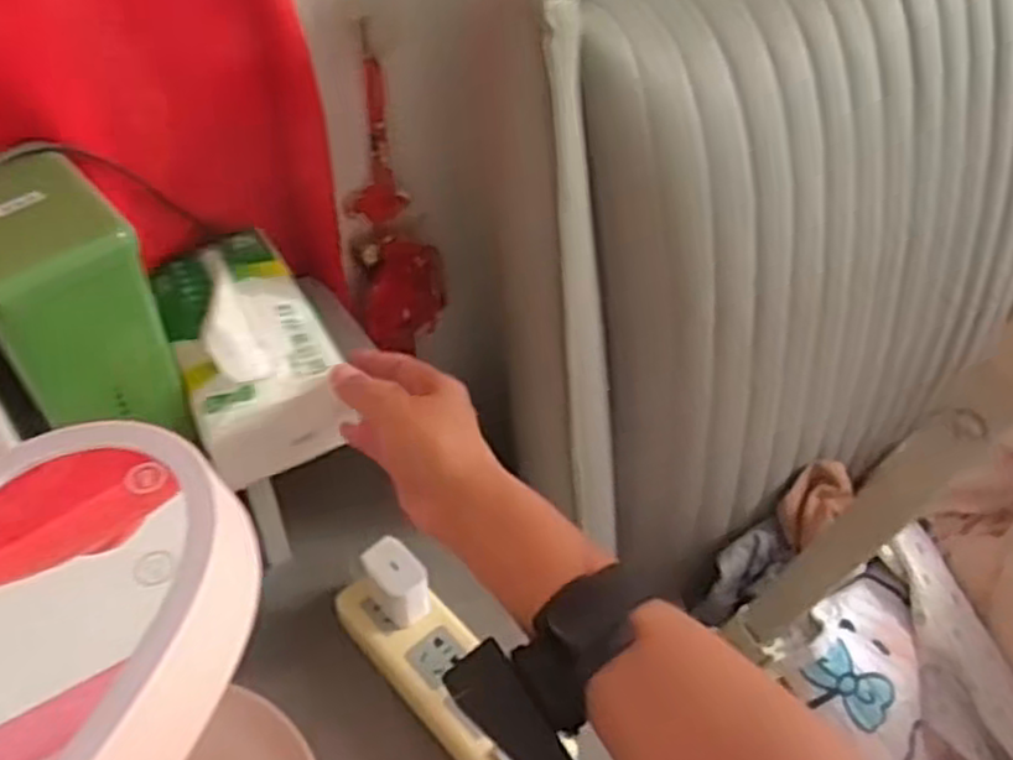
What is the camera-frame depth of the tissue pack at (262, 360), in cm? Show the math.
Opposite edges: (206, 246), (300, 465)
Physical size across the line of sight ≈ 14.3 cm
Size in pixels = √((300 - 206)² + (465 - 246)²) = 238 px
Focal length ≈ 900 px
Depth = focal length × physical size / size in pixels = 900 × 14.3 / 238 = 54.1 cm
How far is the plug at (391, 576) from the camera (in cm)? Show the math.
Opposite edges: (372, 544), (423, 617)
Physical size across the line of sight ≈ 5.8 cm
Size in pixels = √((423 - 372)² + (617 - 544)²) = 89 px
Depth = focal length × physical size / size in pixels = 900 × 5.8 / 89 = 58.7 cm
